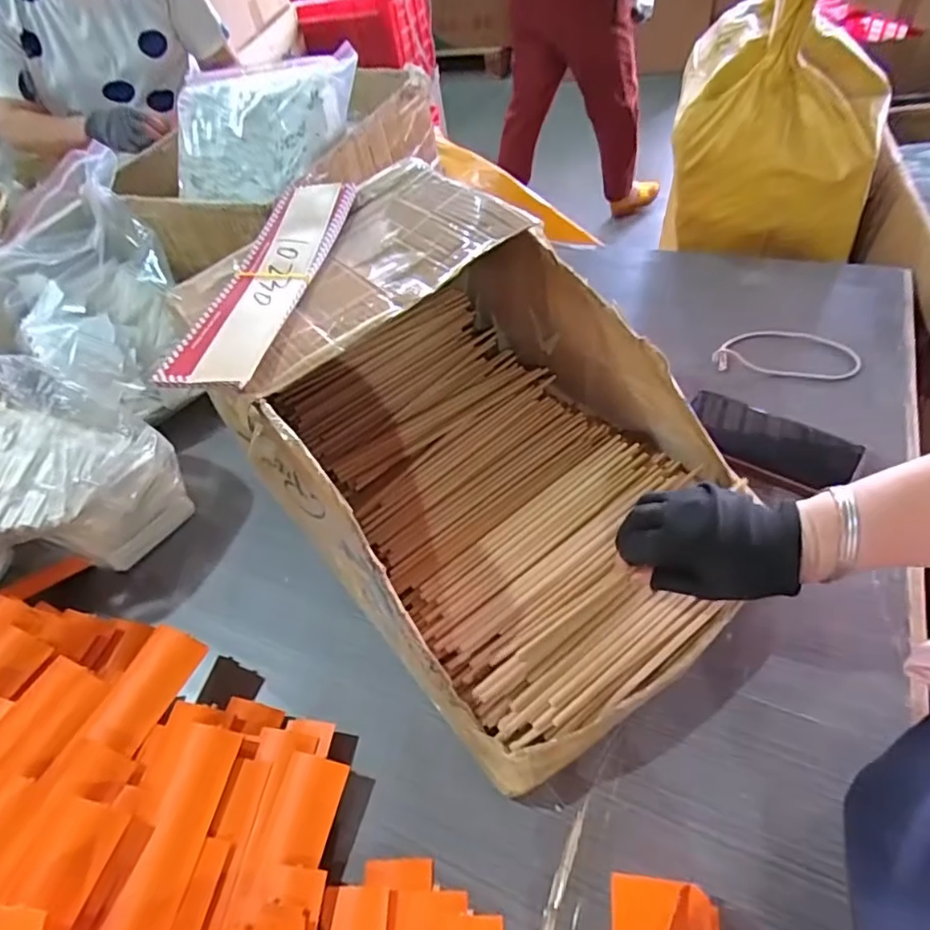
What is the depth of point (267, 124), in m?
0.733
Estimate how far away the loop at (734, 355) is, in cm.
63.8
